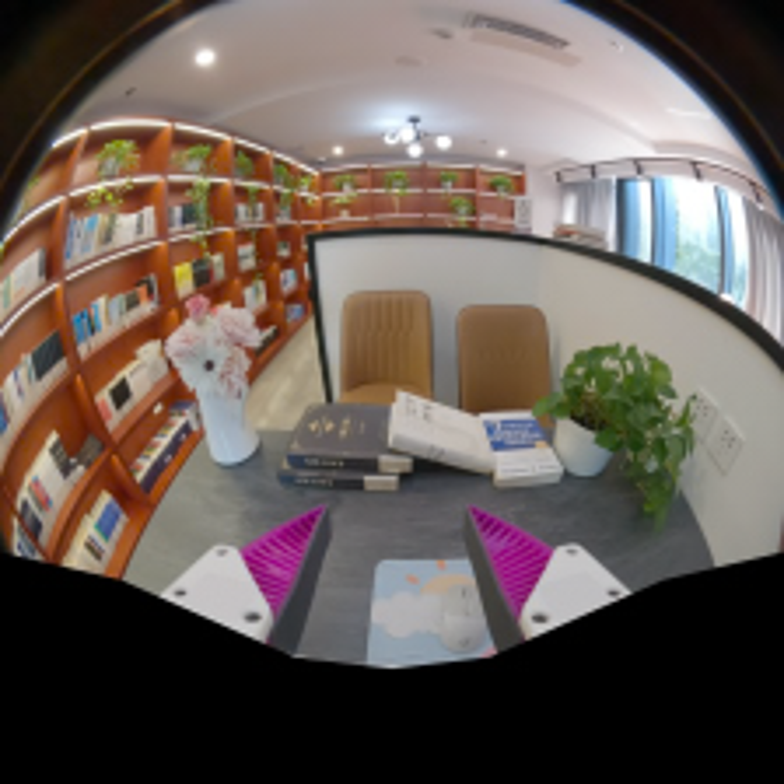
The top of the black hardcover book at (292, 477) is 0.03 m above the table.
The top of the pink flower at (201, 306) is 0.37 m above the table.
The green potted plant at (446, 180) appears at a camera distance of 3.66 m.
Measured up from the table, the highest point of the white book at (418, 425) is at 0.11 m.
